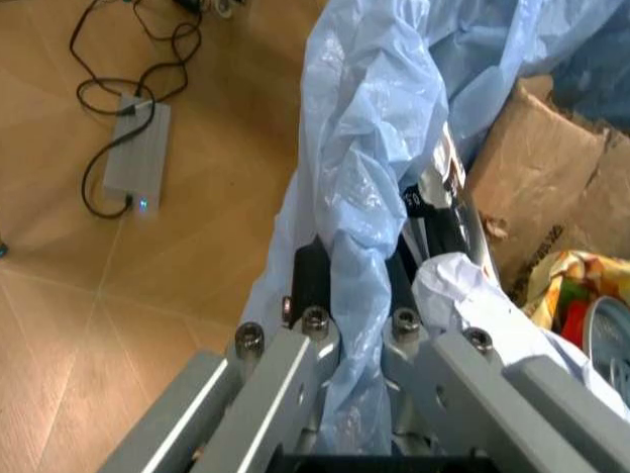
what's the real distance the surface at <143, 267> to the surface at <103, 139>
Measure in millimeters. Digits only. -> 320
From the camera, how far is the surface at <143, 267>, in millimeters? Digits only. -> 844
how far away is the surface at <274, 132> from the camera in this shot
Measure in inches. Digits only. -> 47.0
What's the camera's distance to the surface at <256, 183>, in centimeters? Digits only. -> 108.1
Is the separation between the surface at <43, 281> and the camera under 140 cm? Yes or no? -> yes
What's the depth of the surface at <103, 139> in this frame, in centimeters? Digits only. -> 92.6
